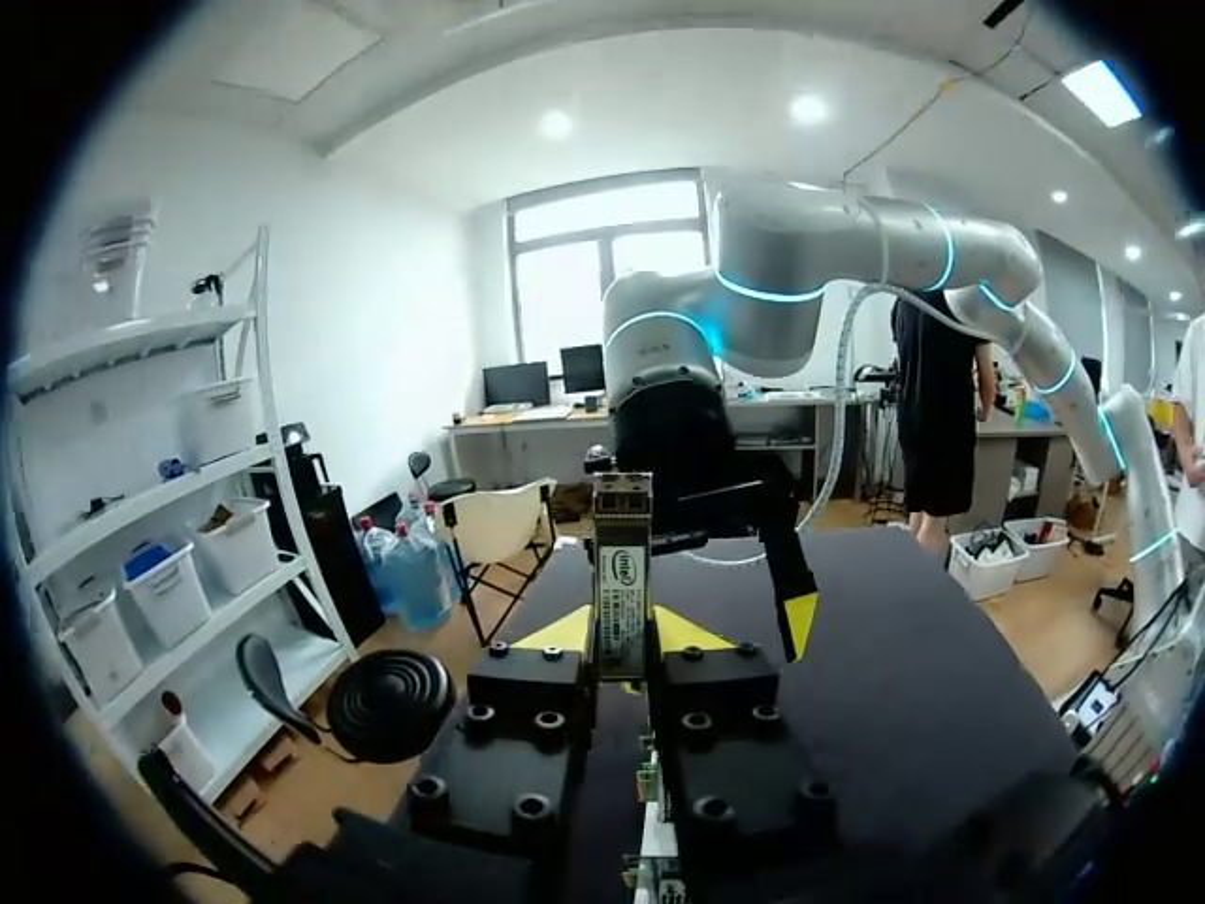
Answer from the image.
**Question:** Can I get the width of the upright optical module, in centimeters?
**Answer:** 1.6

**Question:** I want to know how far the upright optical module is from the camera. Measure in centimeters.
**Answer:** 10.9

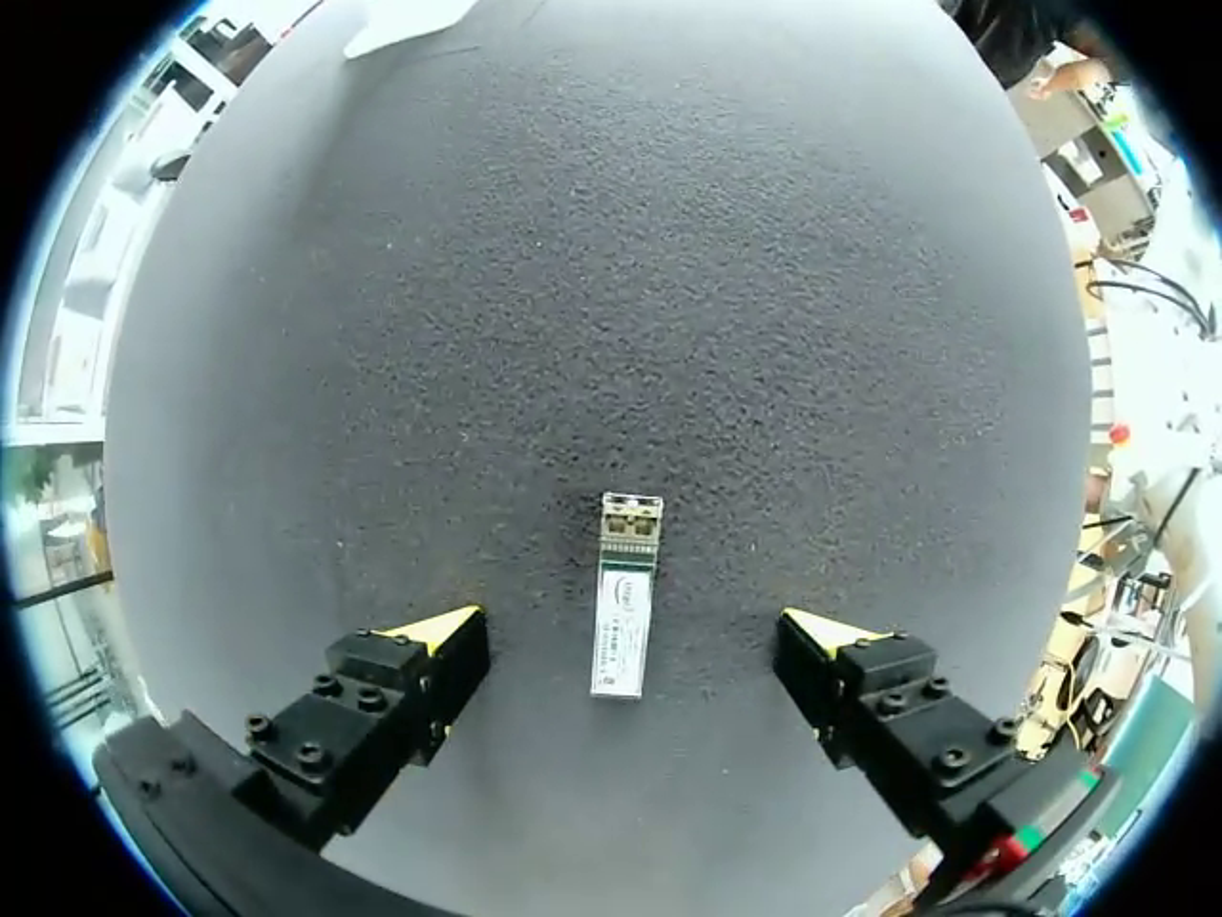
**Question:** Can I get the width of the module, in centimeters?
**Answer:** 1.3

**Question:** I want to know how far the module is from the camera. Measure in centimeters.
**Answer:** 9.3

